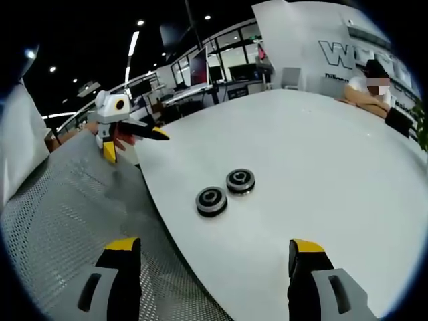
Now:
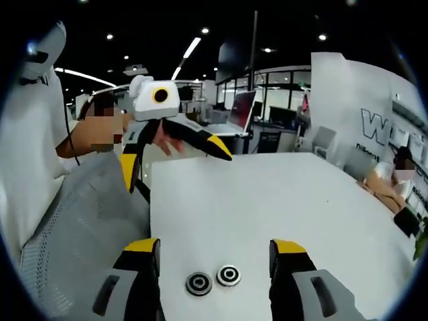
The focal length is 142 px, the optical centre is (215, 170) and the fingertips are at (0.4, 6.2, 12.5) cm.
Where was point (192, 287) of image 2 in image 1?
[203, 205]
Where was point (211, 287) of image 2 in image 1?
[225, 198]
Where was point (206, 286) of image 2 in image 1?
[219, 198]
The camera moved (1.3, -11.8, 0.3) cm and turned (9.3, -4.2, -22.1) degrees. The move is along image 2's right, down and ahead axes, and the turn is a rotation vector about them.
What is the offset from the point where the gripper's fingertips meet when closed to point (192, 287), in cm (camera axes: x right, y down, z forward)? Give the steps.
Same point in image 1: (203, 205)
Lens distortion: too large to triangulate
Depth by eye: about 16.4 cm
Right of the camera: about -3.7 cm
Down from the camera: about 18.5 cm
From the fingertips = (right, down, depth) - fingertips = (-3.7, 18.5, 16.4) - (0.4, 6.2, 12.5) = (-4.1, 12.3, 3.9) cm
Between the fingers? no
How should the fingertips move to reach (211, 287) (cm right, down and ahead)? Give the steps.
Same point in image 1: (225, 198)
Lens distortion: too large to triangulate
Depth by eye: about 17.2 cm
Right of the camera: about -0.6 cm
Down from the camera: about 18.9 cm
From the fingertips = (right, down, depth) - fingertips = (-0.6, 18.9, 17.2) - (0.4, 6.2, 12.5) = (-1.0, 12.7, 4.7) cm
Between the fingers? no
